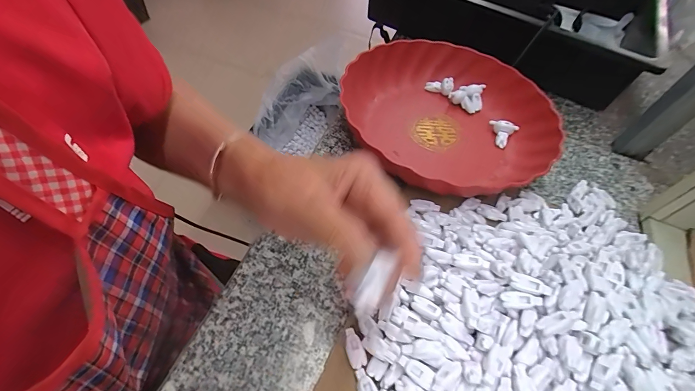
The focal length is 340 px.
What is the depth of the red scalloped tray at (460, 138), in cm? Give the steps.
Edge pixels: (339, 82), (562, 151)
Actual span ≈ 27.6 cm
Apparent span = √((562 − 339)² + (151 − 82)²) = 233 px
Distance from the camera = focal length × actual span / apparent span = 340 × 27.6 / 233 = 40.3 cm
